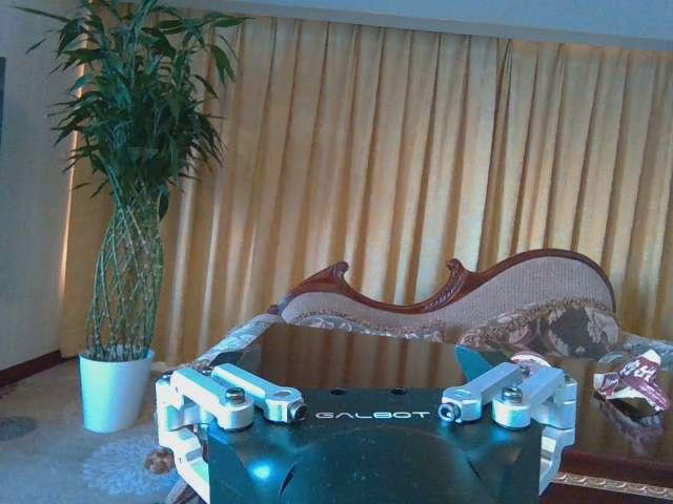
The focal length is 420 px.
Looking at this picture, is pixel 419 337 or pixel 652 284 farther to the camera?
pixel 652 284

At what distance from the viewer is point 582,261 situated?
201.4 centimetres

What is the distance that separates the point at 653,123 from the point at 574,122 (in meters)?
0.474

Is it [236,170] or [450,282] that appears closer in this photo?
[450,282]

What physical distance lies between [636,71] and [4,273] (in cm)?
385.7

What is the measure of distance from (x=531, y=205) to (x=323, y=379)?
2401 millimetres

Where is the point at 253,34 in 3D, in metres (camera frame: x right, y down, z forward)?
(-0.530, -1.407, 2.589)

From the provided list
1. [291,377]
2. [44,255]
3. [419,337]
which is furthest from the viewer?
[44,255]

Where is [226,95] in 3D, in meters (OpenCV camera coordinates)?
(-0.705, -1.029, 2.608)

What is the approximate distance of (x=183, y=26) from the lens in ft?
6.580

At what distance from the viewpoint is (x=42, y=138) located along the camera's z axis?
7.753ft

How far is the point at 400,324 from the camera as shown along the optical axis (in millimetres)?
1950

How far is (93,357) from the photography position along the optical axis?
1.944 metres

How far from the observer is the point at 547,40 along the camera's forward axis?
8.229 feet

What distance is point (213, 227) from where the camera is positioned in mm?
2640

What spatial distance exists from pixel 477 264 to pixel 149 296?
1.853m

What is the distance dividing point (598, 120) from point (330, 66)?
170.0cm

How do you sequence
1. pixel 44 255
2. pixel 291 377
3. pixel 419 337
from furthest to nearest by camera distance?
1. pixel 44 255
2. pixel 419 337
3. pixel 291 377

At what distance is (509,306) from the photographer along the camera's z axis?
195.6cm

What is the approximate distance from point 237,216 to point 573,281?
1935 millimetres

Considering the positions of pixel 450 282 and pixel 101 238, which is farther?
pixel 101 238

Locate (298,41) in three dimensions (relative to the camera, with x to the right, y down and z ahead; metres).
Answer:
(-0.251, -1.356, 2.581)

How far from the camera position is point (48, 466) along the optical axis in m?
1.638
